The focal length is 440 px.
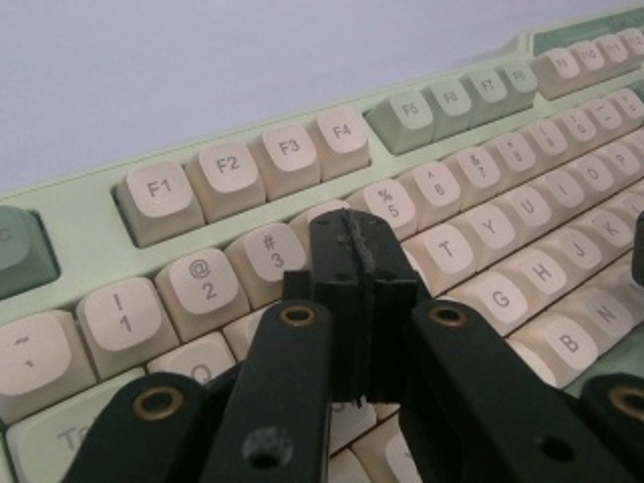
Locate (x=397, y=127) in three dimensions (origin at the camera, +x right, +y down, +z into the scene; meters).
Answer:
(0.024, -0.036, 0.141)

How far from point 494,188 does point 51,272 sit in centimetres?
12.8

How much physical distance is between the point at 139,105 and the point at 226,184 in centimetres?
8.5

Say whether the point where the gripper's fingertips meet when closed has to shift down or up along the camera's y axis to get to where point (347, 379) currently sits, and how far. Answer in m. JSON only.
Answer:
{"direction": "down", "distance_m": 0.018}

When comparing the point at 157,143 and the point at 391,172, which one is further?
the point at 157,143

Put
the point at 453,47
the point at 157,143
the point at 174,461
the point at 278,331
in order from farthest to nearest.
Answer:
the point at 453,47 → the point at 157,143 → the point at 278,331 → the point at 174,461

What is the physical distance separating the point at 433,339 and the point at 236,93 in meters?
0.153

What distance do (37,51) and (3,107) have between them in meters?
0.034

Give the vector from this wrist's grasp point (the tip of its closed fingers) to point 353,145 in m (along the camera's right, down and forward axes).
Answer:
(0.005, -0.035, 0.017)

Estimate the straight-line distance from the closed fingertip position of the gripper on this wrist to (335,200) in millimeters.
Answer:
20

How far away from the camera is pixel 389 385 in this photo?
0.079 meters

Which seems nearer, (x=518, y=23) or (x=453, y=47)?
(x=453, y=47)

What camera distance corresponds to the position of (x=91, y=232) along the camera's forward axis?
104 mm

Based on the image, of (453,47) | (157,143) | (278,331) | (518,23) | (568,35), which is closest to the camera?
(278,331)

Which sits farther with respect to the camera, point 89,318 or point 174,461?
point 89,318

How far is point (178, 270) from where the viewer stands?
0.097m

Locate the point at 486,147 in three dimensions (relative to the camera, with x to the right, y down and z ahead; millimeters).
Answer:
(54, -31, 147)

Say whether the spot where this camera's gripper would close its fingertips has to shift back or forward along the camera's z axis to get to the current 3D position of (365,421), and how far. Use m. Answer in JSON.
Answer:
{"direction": "back", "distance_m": 0.018}

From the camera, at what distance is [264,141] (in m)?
0.118

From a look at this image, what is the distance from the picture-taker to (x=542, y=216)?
0.463 ft

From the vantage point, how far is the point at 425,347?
0.213ft

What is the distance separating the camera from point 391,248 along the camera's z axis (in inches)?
3.27

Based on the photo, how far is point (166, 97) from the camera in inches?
6.88

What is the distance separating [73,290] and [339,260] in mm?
62

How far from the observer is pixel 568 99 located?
18.5 cm

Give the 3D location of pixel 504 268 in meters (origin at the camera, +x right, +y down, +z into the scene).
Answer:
(0.052, 0.008, 0.129)

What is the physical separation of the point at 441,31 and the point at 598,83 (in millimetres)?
92
